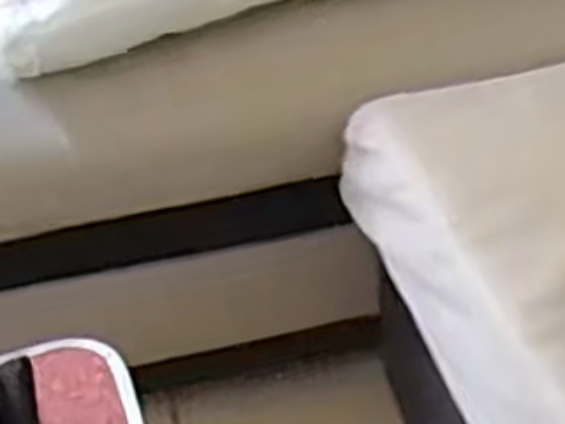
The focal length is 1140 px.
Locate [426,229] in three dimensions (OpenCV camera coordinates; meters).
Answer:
(0.093, 0.012, 0.739)

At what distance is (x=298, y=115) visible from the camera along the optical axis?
37.99 inches

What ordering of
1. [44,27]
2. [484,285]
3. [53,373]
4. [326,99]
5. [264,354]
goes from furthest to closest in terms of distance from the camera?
[264,354] → [326,99] → [44,27] → [484,285] → [53,373]

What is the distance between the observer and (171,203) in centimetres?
94.8

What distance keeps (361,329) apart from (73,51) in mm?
386

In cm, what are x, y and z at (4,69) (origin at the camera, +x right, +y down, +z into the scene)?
(-20.2, -10.5, 85.6)

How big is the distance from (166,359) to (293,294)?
127 millimetres

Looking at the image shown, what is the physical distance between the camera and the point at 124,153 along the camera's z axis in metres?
0.920

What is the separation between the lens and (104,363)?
1.775 feet

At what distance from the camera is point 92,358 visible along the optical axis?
543mm

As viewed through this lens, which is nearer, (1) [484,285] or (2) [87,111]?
(1) [484,285]

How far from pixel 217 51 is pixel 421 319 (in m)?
0.286

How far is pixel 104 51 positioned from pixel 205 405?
34.7cm

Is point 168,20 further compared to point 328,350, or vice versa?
point 328,350

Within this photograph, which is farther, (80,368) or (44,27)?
(44,27)

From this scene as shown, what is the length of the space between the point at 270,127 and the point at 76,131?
15.9cm

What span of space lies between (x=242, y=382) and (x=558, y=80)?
42.2 centimetres

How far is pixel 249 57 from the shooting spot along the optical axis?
93.8 centimetres

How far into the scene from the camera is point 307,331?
108.1cm

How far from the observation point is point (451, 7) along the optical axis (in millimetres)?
972

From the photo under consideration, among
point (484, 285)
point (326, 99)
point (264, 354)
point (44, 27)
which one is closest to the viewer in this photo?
point (484, 285)

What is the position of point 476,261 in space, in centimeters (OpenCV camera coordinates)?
(11.8, 3.0, 69.1)

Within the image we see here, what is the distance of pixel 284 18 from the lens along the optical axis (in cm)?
94.1
